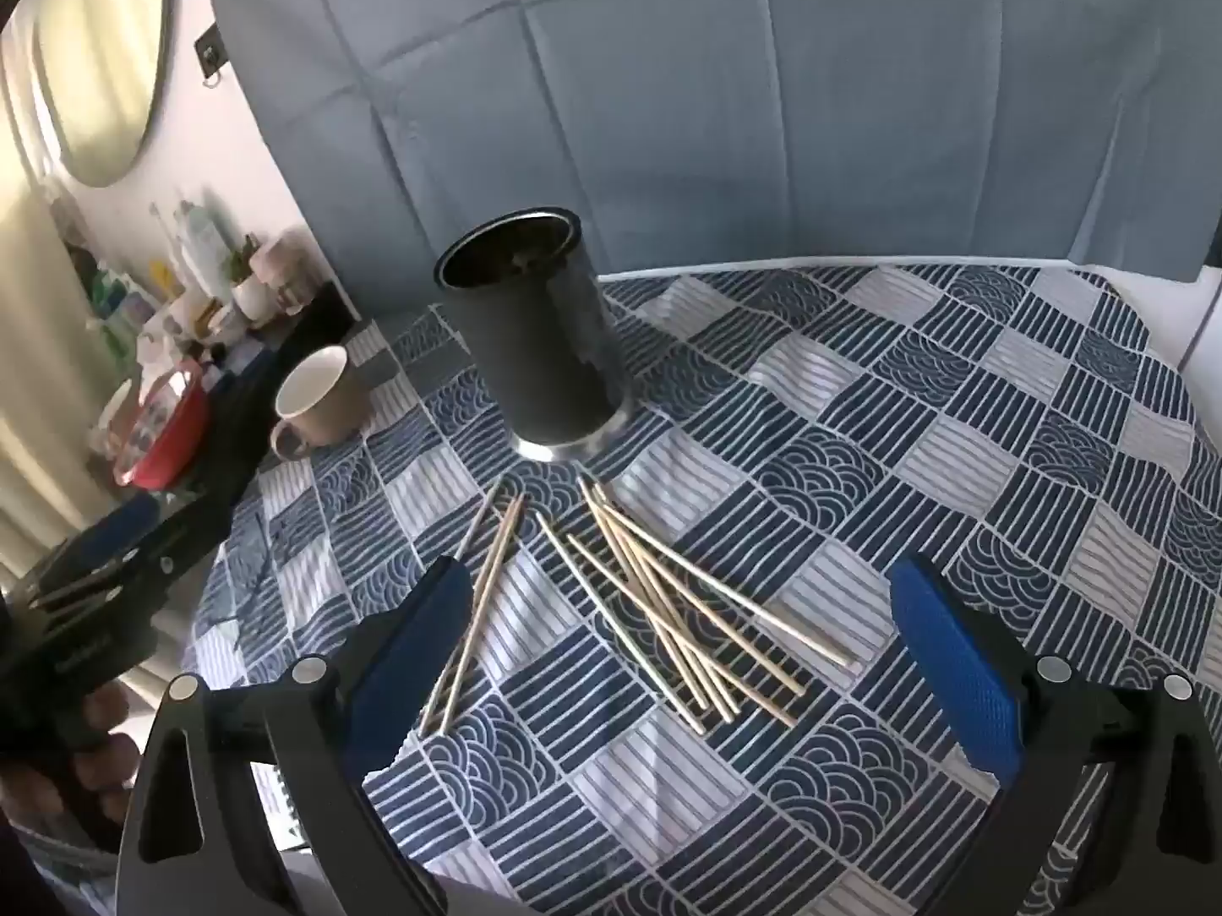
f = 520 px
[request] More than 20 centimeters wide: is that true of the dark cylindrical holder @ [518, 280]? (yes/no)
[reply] no
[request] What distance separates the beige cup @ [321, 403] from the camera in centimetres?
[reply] 42.5
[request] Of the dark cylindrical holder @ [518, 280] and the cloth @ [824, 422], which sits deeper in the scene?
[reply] cloth
